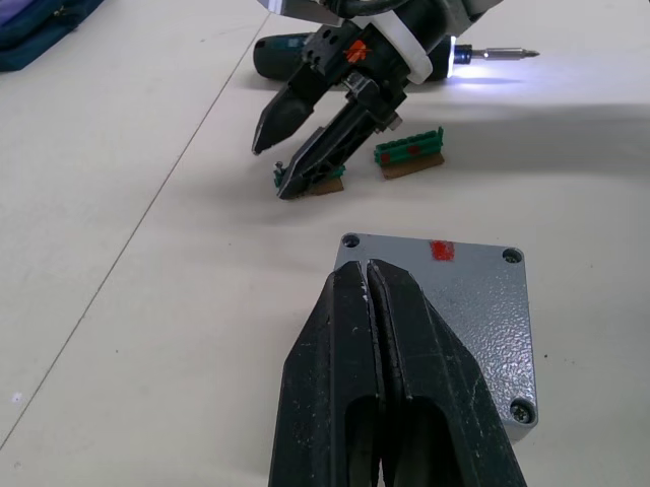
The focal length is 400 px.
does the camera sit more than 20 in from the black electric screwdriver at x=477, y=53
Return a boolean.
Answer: false
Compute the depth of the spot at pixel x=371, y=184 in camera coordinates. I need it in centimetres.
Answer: 24.8 cm
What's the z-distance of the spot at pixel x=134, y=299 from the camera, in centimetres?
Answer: 22.0 cm
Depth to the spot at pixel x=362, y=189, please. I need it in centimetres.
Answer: 24.7 cm
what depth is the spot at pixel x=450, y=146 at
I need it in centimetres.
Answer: 26.0 cm
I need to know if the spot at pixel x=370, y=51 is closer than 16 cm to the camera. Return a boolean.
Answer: false
